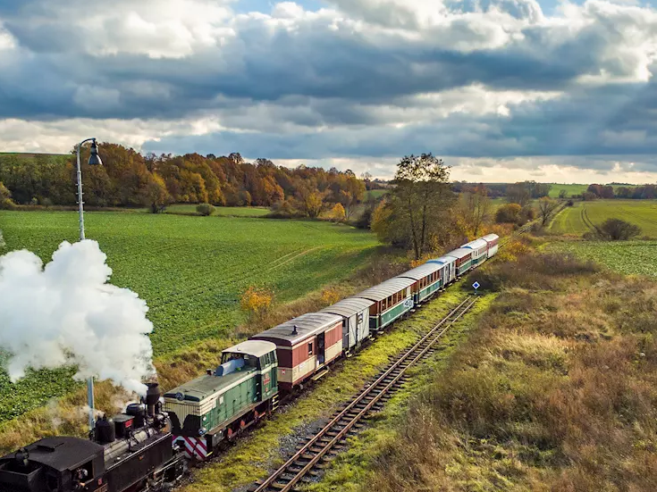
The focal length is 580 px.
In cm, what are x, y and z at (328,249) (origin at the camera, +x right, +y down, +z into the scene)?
(-2, 63, 6954)

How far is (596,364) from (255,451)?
1481 centimetres

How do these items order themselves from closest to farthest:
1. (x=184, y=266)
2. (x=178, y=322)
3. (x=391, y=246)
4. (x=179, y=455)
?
(x=179, y=455), (x=178, y=322), (x=184, y=266), (x=391, y=246)

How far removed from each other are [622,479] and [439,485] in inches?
190

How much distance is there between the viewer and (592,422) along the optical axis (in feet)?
58.9

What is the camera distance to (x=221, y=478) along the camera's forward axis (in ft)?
52.3

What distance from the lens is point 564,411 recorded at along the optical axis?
734 inches

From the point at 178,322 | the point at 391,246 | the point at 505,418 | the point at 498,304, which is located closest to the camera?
the point at 505,418

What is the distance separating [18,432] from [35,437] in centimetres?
61

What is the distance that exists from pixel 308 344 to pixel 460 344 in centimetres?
1085

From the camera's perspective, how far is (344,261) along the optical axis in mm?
61811

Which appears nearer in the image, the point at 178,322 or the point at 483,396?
the point at 483,396

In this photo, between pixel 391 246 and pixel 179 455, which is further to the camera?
pixel 391 246

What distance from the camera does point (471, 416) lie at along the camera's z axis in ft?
63.6

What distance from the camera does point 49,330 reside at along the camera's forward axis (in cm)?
1366

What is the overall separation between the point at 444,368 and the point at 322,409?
7.02 meters

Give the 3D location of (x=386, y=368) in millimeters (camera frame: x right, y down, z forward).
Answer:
(2679, 5712, 26336)

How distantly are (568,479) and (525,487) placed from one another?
114cm

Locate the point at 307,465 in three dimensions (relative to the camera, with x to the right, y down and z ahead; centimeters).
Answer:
(-63, 647, 1640)

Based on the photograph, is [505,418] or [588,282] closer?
[505,418]

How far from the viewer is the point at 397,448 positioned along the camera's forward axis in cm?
1658

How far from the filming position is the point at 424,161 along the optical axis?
2120 inches

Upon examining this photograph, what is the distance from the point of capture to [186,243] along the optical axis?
65.3 meters
